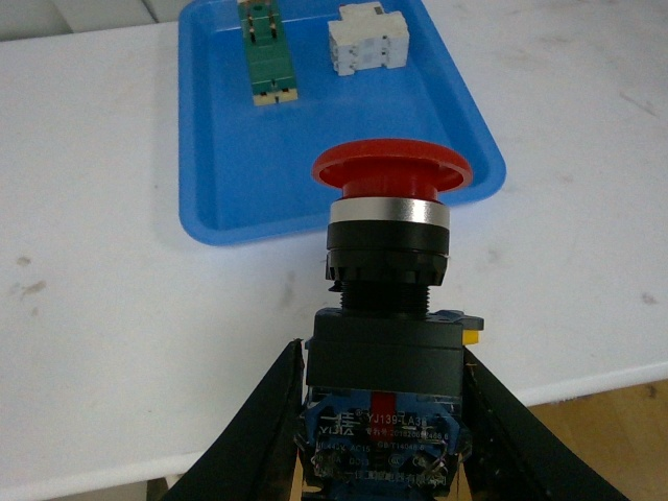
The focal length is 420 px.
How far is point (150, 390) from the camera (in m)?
0.285
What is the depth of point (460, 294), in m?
0.314
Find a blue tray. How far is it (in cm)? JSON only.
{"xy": [209, 157], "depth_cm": 37.0}
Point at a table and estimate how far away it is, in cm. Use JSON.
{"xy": [94, 314], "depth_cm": 31.3}
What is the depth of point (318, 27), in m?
0.471
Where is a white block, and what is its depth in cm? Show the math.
Pixel: (367, 40)
Endpoints: (330, 43), (407, 30)
Size in the image = √((407 − 330)² + (43 − 30)²) = 78 px
Physical size ≈ 7.7 cm
Distance = focal length × physical size / size in the image = 420 × 7.7 / 78 = 41.5 cm
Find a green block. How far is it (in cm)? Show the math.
Pixel: (267, 53)
Endpoints: (245, 54), (288, 47)
Size in the image = √((288 − 245)² + (54 − 47)²) = 44 px
Physical size ≈ 4.3 cm
Distance = focal length × physical size / size in the image = 420 × 4.3 / 44 = 41.0 cm
